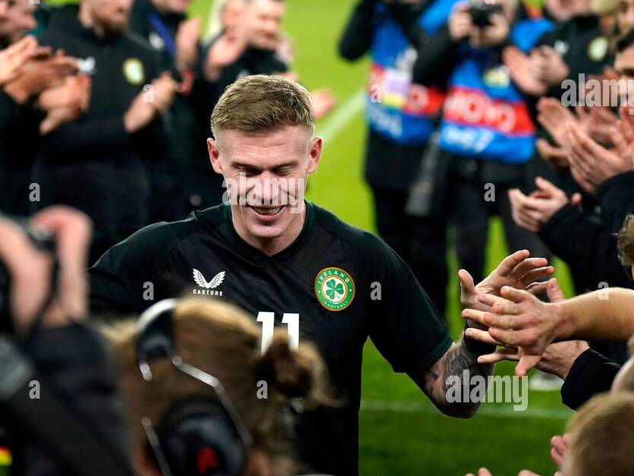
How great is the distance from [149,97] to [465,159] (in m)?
2.51

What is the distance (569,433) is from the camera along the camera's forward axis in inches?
97.9

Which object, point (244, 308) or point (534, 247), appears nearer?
point (244, 308)

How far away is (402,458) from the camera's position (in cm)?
701

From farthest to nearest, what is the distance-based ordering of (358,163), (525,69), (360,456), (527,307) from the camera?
(358,163) > (525,69) > (360,456) > (527,307)

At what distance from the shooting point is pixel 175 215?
8.70 meters

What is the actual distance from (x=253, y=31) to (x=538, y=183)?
3.66 m

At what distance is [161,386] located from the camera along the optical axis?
7.44ft

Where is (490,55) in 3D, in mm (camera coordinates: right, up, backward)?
(1276, 1342, -9008)

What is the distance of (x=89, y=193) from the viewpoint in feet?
24.6

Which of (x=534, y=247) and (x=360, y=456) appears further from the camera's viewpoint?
(x=534, y=247)

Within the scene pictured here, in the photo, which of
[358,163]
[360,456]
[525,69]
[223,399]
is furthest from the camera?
[358,163]

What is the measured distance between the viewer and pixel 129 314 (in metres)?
4.01

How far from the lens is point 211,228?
159 inches

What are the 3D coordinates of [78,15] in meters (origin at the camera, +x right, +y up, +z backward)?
(-1.56, 1.45, -7.86)

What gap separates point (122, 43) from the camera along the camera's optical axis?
786 centimetres

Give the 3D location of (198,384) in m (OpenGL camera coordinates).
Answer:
(-0.22, -0.27, -2.26)

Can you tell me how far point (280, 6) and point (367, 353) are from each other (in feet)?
8.81

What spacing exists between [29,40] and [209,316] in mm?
4227

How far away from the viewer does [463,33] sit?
8747 millimetres

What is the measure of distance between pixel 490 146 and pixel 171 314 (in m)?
6.75

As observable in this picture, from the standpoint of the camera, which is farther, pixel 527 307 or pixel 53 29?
pixel 53 29

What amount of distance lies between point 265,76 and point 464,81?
5219 mm
